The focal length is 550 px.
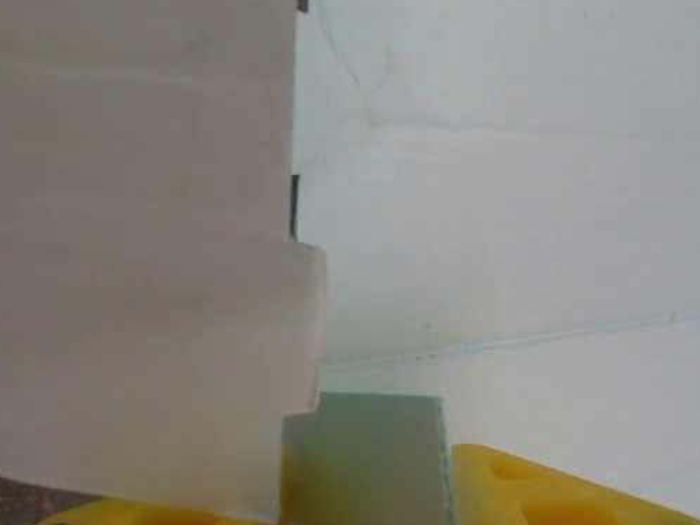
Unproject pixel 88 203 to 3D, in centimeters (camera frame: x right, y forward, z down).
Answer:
(-2.9, 6.2, -0.7)

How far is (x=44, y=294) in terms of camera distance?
0.206 ft

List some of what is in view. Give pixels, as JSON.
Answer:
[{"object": "box floor", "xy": [553, 209]}]

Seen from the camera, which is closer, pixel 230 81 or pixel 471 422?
pixel 230 81

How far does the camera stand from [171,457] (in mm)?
67

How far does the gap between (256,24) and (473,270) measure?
129 mm

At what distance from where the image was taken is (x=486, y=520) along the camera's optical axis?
6.8 cm

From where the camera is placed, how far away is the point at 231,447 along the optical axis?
66 millimetres

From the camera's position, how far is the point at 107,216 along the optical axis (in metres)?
0.062

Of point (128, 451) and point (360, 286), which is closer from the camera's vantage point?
point (128, 451)

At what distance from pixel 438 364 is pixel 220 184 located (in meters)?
0.122

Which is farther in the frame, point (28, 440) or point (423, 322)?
point (423, 322)

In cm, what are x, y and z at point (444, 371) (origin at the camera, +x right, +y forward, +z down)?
(2.9, 16.7, 3.3)

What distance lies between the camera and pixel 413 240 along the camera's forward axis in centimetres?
16.7

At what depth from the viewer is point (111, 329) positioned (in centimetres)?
6.3

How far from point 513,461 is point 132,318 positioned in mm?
58

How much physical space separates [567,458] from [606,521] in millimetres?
108

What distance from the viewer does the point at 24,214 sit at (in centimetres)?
6.4
